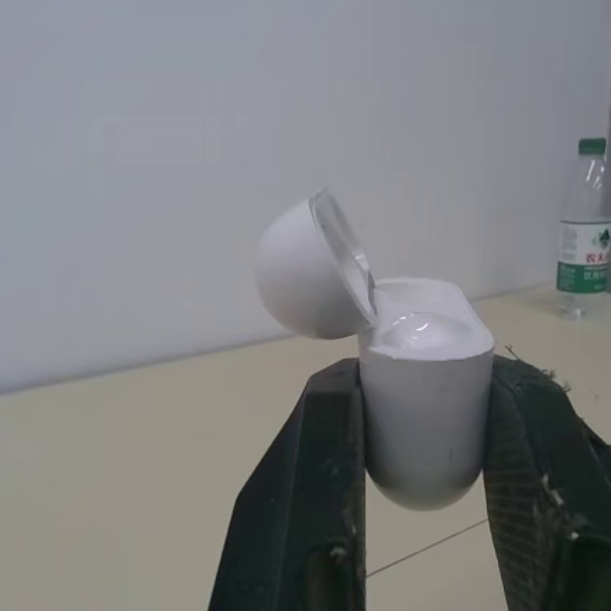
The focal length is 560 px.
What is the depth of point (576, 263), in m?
0.733
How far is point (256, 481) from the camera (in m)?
0.067
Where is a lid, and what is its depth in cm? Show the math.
Location: (315, 282)
Edges: (282, 216), (343, 337)
Span in pixels = sqrt((343 - 282)**2 + (337 - 216)**2) = 136 px
Physical span ~ 2.0 cm
Depth = focal length * physical span / span in pixels = 560 * 2.0 / 136 = 8.2 cm
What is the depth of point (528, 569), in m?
0.067
